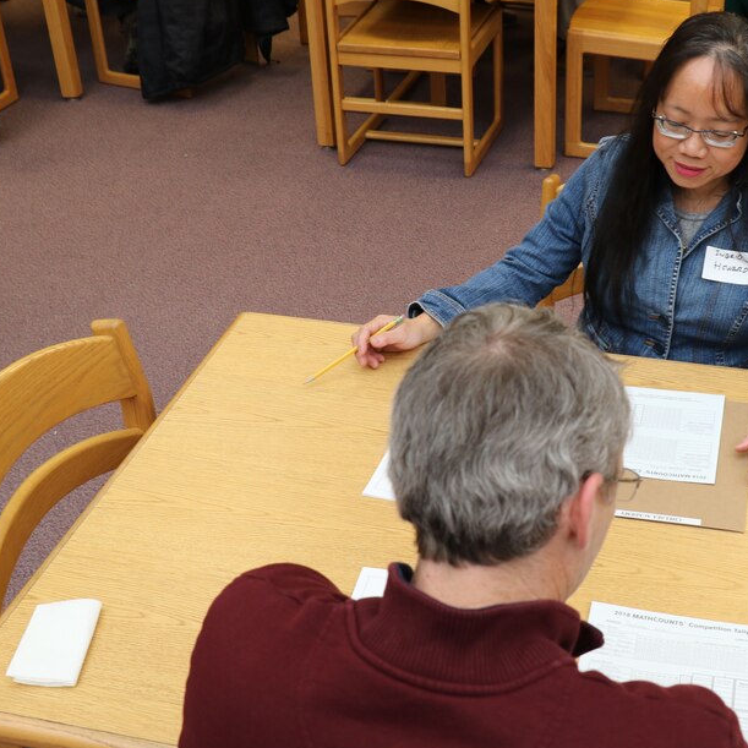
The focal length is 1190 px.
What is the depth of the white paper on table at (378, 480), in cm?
153.0
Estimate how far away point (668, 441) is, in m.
1.631
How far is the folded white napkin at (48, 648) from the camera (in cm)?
128.9
